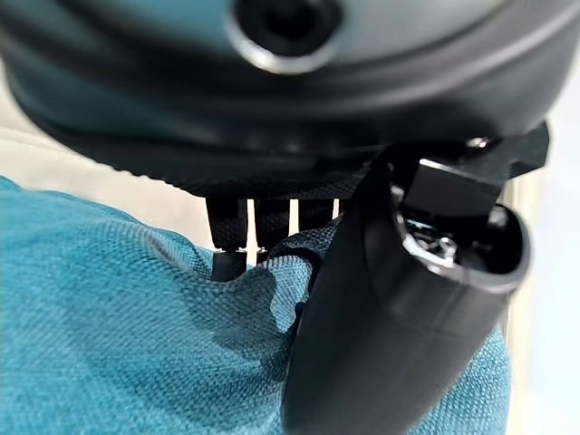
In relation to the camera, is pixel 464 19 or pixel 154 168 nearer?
pixel 464 19

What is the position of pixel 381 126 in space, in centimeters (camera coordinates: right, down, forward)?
(1.7, -2.2, 6.0)

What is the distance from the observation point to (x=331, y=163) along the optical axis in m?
0.068

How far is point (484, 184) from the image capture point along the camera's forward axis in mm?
61

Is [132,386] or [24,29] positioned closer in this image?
[24,29]

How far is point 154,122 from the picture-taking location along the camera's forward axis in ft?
0.194

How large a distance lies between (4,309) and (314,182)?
0.368 ft

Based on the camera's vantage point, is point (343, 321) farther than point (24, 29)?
Yes

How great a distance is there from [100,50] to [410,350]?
8.9cm

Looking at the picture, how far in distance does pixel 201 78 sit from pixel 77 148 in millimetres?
40

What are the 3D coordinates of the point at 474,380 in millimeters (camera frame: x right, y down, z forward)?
(58, 51, 93)

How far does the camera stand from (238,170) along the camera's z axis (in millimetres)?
73

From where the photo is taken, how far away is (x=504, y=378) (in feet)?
0.315

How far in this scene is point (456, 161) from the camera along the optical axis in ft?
0.199

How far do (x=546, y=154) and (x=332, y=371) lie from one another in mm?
86

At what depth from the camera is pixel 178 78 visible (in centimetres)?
5.1

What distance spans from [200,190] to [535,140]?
0.310ft

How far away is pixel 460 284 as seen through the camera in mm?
54

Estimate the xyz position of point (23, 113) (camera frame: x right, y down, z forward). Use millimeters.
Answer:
(-62, -26, 60)

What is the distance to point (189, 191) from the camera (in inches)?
3.44

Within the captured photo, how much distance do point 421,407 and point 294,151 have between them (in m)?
0.079
